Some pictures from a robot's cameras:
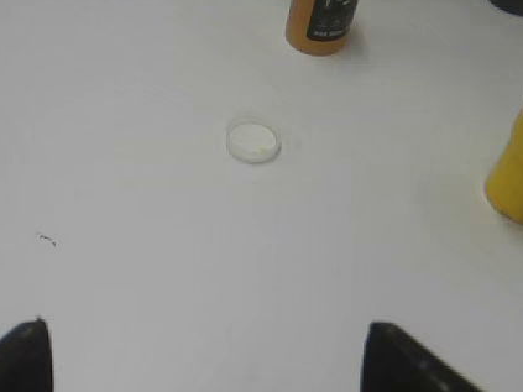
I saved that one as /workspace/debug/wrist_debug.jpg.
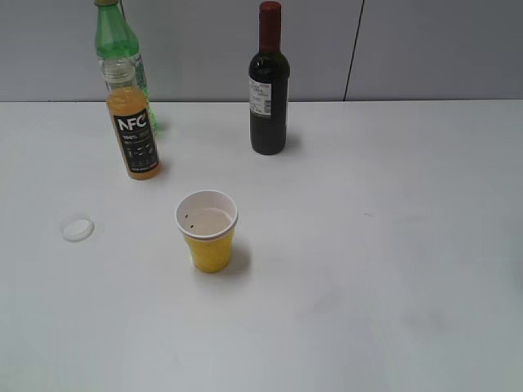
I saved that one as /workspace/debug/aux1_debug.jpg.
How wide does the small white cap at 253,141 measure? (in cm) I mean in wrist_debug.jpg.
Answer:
4.0
